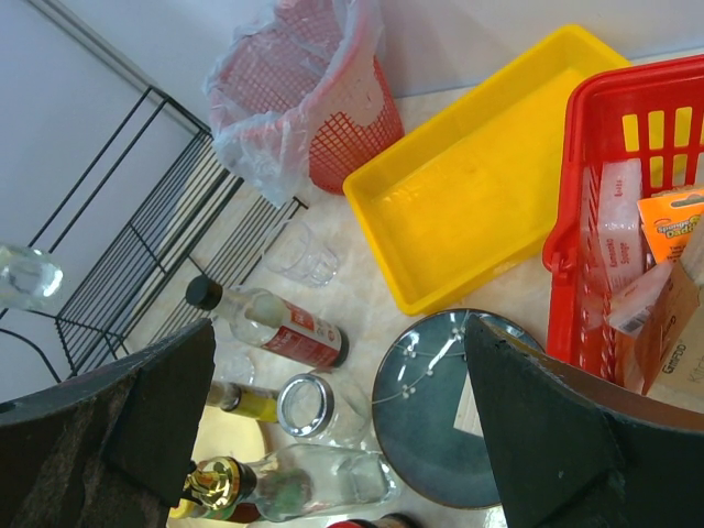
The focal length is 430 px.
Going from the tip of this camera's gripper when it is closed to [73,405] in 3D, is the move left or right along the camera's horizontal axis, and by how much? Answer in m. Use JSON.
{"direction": "left", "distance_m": 0.045}

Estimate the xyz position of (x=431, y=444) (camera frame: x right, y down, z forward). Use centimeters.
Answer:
(9.0, 20.0, 48.4)

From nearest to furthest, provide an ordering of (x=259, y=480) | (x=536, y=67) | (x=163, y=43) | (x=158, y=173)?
(x=259, y=480) < (x=536, y=67) < (x=163, y=43) < (x=158, y=173)

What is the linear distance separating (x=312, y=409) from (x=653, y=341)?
1.072ft

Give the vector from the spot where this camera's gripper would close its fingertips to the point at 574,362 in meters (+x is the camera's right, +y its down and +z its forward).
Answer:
(0.141, 0.038, 0.115)

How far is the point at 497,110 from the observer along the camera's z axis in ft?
2.02

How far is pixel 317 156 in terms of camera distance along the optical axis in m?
0.60

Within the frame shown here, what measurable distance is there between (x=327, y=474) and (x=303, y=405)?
10.4cm

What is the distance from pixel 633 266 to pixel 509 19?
400mm

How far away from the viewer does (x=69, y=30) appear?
0.79 metres

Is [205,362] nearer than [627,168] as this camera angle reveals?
Yes

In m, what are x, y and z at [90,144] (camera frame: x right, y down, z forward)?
(-0.522, -0.245, 0.852)

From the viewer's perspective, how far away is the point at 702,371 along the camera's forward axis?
0.914 ft

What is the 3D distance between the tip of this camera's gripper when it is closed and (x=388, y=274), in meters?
0.40

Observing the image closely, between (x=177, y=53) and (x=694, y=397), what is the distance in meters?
0.92

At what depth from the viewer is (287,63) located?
2.175 ft

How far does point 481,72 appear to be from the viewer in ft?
2.20

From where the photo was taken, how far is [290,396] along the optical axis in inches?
19.42

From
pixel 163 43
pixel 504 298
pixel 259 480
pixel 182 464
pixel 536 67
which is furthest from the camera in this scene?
pixel 163 43

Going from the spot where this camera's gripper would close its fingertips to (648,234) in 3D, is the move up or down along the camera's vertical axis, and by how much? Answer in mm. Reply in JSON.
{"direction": "up", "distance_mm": 45}

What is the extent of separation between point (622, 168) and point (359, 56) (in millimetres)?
313

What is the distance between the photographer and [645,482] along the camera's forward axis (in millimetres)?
61

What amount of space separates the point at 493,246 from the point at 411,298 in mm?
125

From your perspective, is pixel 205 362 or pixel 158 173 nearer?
pixel 205 362

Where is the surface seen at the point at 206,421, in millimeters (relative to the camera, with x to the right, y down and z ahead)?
(-224, 237, 660)

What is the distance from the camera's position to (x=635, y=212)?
0.32m

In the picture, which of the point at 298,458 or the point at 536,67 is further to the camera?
the point at 536,67
